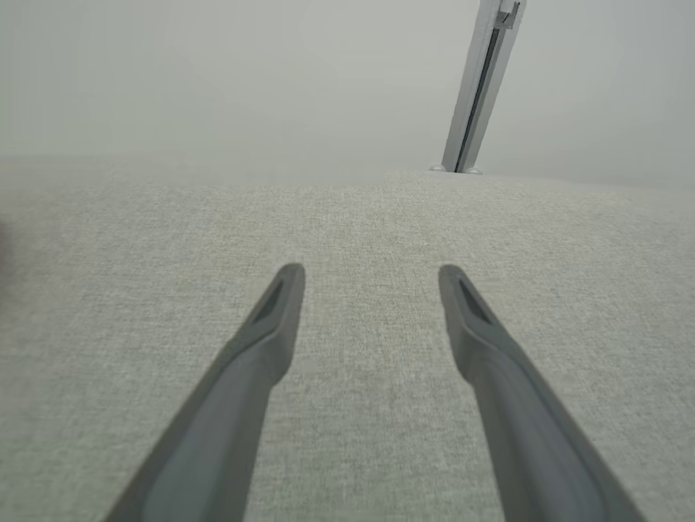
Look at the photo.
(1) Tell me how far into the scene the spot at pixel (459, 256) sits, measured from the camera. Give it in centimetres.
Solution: 21.4 centimetres
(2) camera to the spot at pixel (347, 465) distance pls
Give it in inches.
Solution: 5.0 inches
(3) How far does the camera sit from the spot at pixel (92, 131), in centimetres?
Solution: 60.3 centimetres
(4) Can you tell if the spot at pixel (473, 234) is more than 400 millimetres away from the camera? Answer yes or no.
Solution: no
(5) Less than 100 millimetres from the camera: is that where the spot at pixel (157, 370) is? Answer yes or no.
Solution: no
